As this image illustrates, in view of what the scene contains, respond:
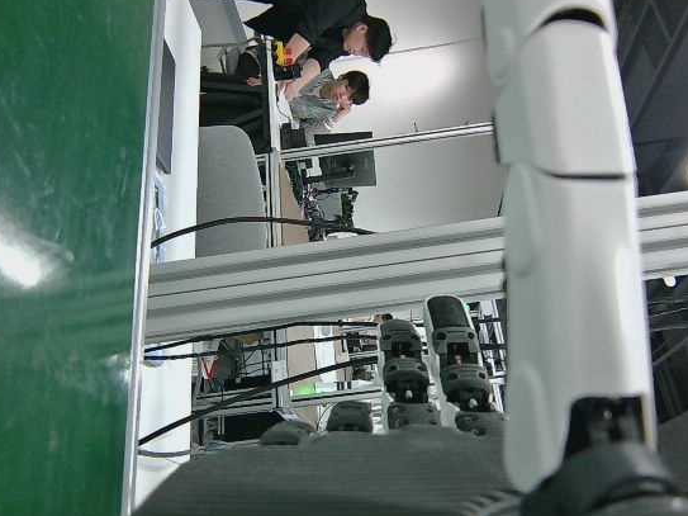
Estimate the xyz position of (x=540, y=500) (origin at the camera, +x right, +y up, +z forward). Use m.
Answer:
(0.022, -0.027, 0.065)

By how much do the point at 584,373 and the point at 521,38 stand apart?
0.154 ft

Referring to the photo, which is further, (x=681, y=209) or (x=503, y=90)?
(x=681, y=209)

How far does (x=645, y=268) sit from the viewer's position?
449 millimetres

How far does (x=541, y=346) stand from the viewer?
6.7 cm

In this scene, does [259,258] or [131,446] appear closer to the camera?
[131,446]

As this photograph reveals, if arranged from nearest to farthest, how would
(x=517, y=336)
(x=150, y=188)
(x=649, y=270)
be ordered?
(x=517, y=336), (x=150, y=188), (x=649, y=270)

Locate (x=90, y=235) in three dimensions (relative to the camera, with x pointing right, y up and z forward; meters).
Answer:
(-0.121, 0.011, 0.281)

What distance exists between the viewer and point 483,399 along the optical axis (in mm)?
202

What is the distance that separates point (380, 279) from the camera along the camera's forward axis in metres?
0.461

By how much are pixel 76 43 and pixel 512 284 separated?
0.285 meters

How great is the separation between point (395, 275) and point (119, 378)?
0.756ft

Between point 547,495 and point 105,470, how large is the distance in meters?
0.252

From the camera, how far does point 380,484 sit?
0.257ft

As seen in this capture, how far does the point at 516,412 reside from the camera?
0.070 meters

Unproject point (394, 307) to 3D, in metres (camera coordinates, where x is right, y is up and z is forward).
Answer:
(0.040, -0.039, 0.462)

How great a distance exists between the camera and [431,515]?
0.230 ft

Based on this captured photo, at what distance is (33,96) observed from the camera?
0.801ft

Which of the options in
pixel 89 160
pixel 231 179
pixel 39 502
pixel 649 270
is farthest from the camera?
pixel 231 179

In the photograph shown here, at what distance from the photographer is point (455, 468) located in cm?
8.2

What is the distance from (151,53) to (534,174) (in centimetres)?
39.5

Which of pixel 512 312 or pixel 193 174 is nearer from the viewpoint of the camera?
pixel 512 312

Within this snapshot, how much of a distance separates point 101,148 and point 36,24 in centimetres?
6.8
